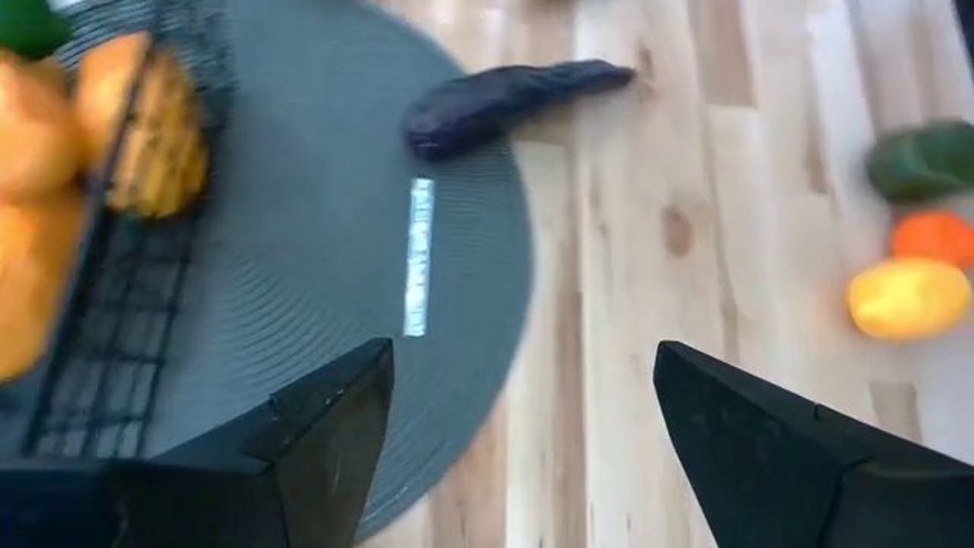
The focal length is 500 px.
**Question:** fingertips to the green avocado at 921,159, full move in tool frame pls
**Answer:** 25.5 cm right, 2.2 cm up, 21.3 cm forward

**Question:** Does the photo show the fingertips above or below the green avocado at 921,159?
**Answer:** Below

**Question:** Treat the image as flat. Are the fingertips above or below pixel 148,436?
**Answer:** Above

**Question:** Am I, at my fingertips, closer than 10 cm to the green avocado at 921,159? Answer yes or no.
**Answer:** No

